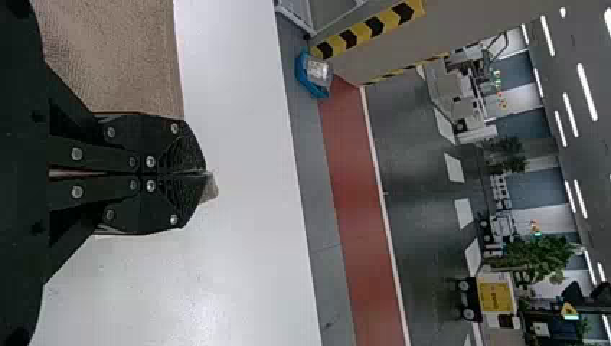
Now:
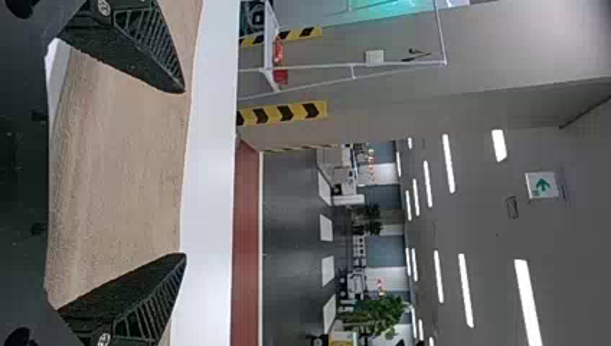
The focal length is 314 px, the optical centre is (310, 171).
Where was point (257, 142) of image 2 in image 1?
[352, 72]
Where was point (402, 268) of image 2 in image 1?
[563, 206]
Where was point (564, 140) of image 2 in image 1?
out of view
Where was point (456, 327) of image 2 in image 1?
out of view
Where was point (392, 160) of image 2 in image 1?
[529, 81]
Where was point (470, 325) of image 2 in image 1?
out of view
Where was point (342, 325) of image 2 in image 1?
[491, 269]
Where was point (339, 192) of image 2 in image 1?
[464, 128]
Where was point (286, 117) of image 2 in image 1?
[376, 30]
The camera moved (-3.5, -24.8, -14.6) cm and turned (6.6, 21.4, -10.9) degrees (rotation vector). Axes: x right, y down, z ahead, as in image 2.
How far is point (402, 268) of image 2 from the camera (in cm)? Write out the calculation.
Same point in image 1: (563, 206)
Lens distortion: small
Corrected for the turn = (563, 206) rotated by (-6.6, -21.4, 10.9) degrees = (401, 263)
Disparity in y = 263 - 268 = -5 px, too small to triangulate
Depth by eye ≈ 1297.3 cm
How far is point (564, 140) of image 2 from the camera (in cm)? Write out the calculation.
Same point in image 1: out of view, so can't triangulate
Depth by eye ≈ 260.3 cm
